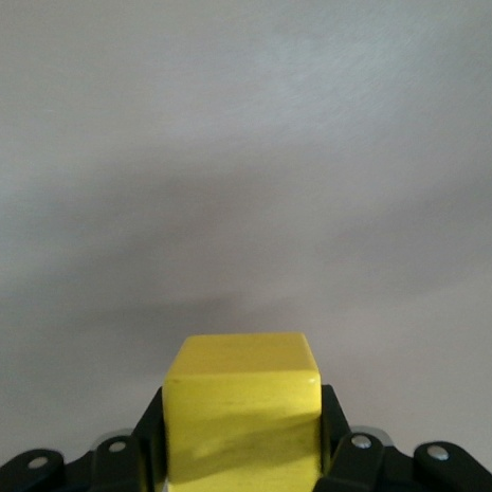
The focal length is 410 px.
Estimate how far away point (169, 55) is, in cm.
22.9
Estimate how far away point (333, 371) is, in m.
0.294
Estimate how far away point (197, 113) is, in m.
0.239
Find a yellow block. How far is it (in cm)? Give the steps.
Position in the image: (241, 394)
Opposite edges: (165, 420), (319, 420)
Span in the image = 319 - 165 = 154 px
Real span: about 4.8 cm
Depth = focal length * real span / span in the image = 410 * 4.8 / 154 = 12.8 cm
